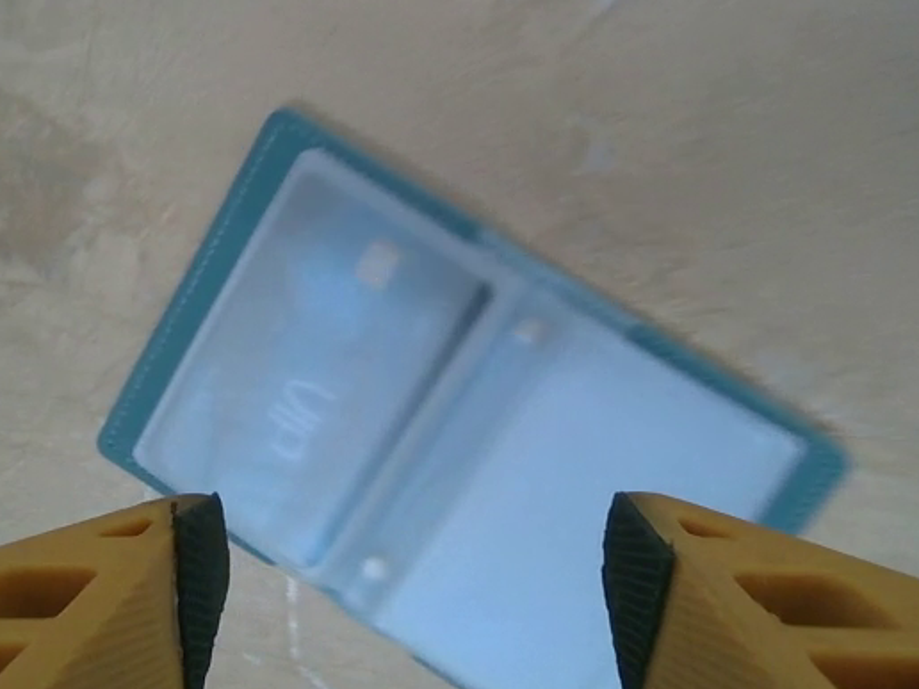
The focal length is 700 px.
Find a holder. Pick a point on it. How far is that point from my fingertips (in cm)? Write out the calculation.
Where the fingertips would meet: at (415, 526), depth ≈ 9.4 cm
Holder: at (469, 421), depth ≈ 16.9 cm
Forward = object depth - fingertip depth = 16.9 - 9.4 = 7.5 cm
Right of the fingertips ≈ 1.3 cm
Down from the fingertips ≈ 0.2 cm
Total distance = sqrt(forward^2 + right^2 + down^2) = sqrt(7.5^2 + 1.3^2 + 0.2^2) = 7.6 cm
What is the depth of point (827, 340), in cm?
16.3
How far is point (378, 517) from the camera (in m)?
0.175
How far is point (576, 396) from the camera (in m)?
0.166
